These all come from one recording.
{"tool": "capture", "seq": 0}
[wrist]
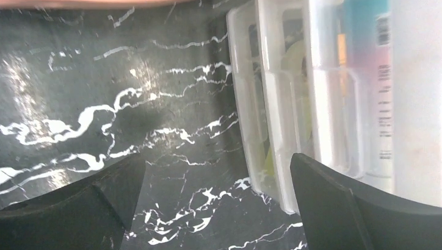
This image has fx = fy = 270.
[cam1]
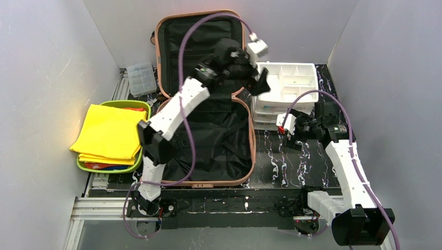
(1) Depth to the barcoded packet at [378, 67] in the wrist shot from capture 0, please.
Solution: 153mm
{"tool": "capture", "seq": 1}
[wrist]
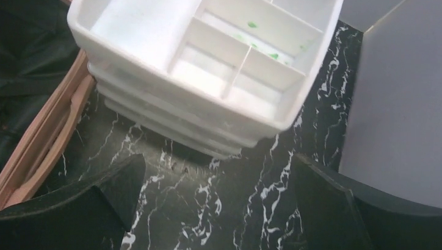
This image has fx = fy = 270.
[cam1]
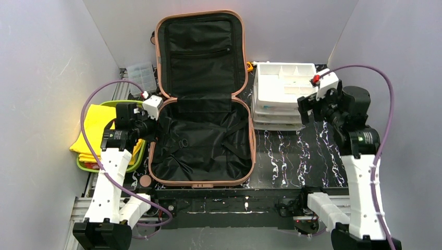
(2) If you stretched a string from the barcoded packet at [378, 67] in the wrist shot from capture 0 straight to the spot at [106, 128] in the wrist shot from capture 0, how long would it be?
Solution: 244mm
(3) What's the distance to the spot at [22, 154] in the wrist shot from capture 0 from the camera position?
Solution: 246mm
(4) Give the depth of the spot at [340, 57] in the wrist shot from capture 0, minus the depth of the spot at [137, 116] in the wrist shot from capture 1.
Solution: -255mm
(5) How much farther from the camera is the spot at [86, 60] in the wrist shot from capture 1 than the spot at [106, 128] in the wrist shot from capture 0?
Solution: 81mm
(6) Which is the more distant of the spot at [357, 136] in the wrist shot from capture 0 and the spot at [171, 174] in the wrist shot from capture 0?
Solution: The spot at [171, 174] in the wrist shot from capture 0
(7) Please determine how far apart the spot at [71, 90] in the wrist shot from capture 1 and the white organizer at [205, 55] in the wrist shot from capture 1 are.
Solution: 196mm
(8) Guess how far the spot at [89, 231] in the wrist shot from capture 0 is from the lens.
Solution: 88mm
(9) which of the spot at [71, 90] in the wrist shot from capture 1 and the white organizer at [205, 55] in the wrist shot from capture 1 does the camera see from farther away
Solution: The spot at [71, 90] in the wrist shot from capture 1
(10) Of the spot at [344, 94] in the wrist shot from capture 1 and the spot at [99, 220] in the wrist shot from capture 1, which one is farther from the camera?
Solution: The spot at [344, 94] in the wrist shot from capture 1
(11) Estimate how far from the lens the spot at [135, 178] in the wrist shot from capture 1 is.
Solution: 136mm
